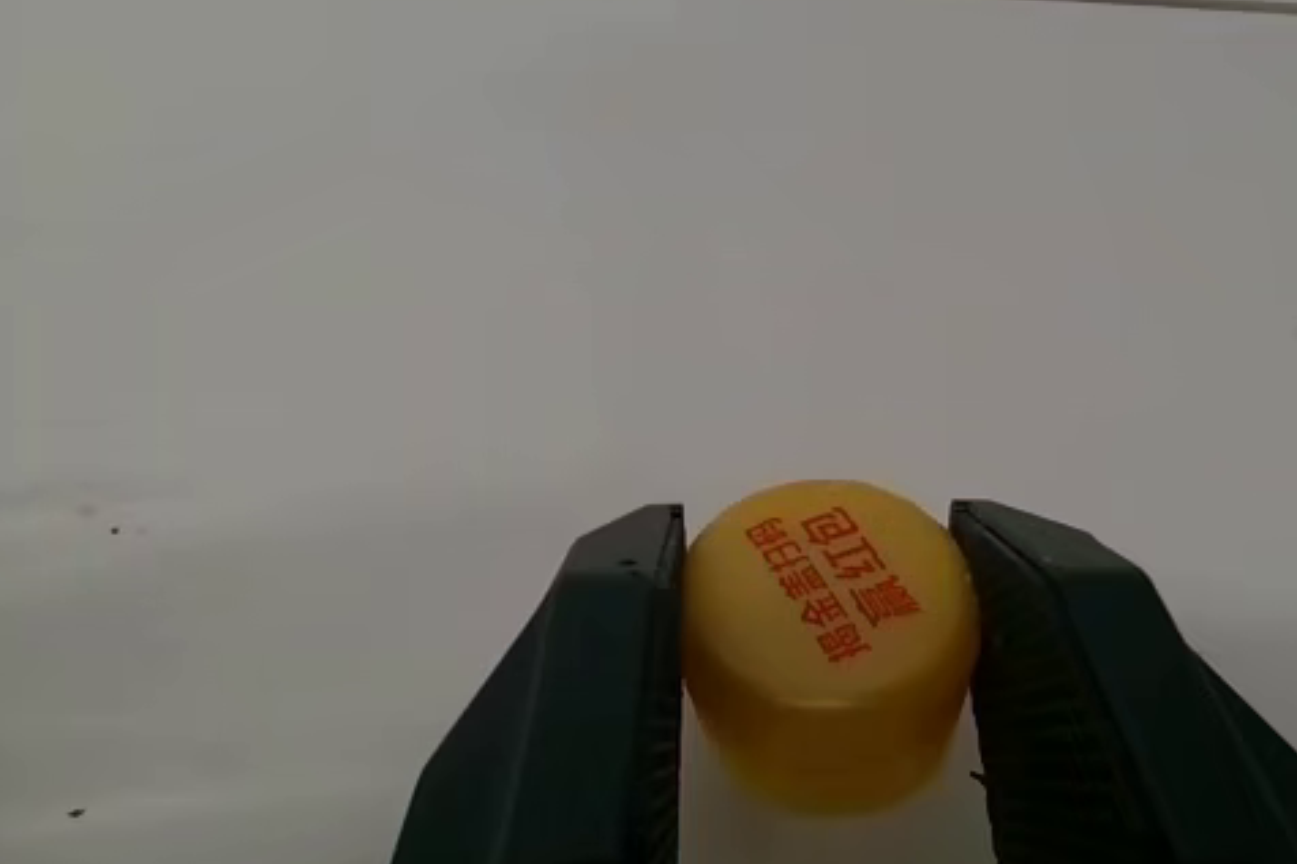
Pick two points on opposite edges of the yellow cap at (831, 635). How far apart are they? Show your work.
Physical size ≈ 2.8 cm
Edge pixels: (831, 483), (831, 810)
Apparent size = 810 - 483 = 327 px
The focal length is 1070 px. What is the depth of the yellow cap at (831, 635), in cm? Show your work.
Distance from the camera = focal length · physical size / apparent size = 1070 · 2.8 / 327 = 9.2 cm
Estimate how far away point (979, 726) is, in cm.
9.2
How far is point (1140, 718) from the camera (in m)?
0.07
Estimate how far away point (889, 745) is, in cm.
8.5
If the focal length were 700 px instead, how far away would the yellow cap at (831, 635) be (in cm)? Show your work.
Distance from the camera = focal length · physical size / apparent size = 700 · 2.8 / 327 = 6.0 cm
